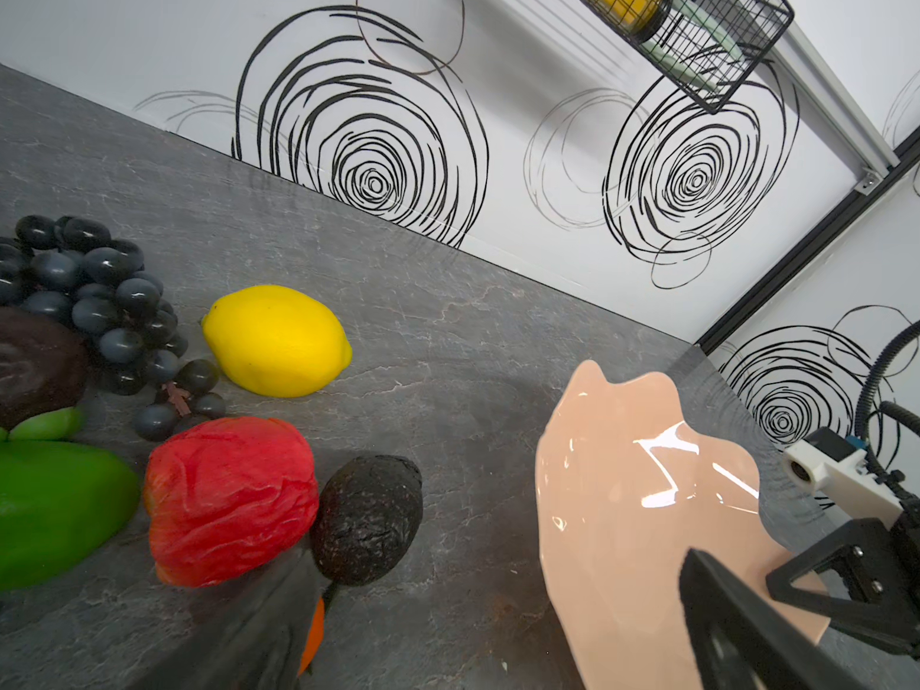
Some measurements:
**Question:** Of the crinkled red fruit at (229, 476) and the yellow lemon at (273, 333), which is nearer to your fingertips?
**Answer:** The crinkled red fruit is the closer one.

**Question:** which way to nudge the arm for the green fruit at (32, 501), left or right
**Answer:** For the green fruit at (32, 501), it's left.

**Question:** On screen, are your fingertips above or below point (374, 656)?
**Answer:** The fingertips appear above point (374, 656) in the shot.

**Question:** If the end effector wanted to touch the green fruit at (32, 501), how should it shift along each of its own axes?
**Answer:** It's 176 mm left, 30 mm down and 49 mm forward.

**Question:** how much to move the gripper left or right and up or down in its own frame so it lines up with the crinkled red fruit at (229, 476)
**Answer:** You'd move 115 mm left and 37 mm down.

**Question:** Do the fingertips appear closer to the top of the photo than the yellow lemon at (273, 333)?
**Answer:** No.

